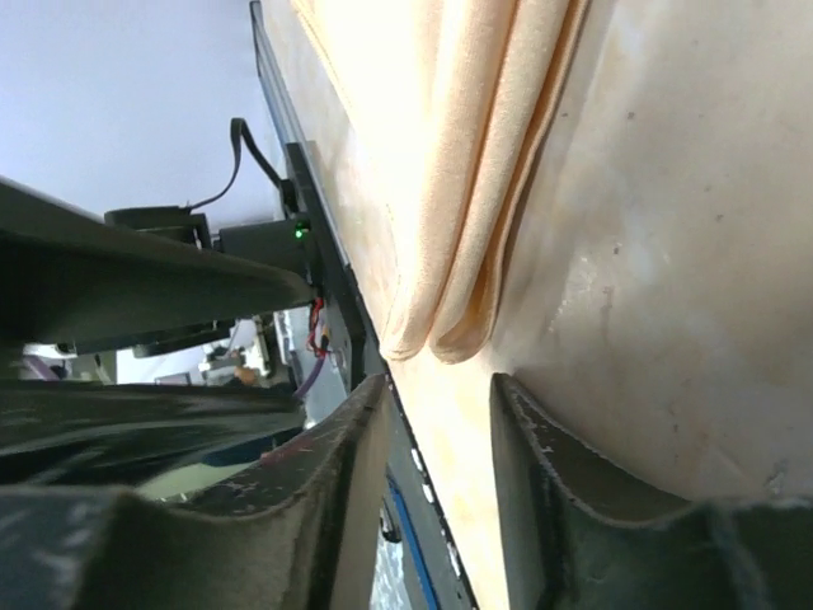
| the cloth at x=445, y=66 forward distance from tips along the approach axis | 0.021m |
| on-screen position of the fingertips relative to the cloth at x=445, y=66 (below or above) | below |
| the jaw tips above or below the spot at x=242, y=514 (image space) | above |
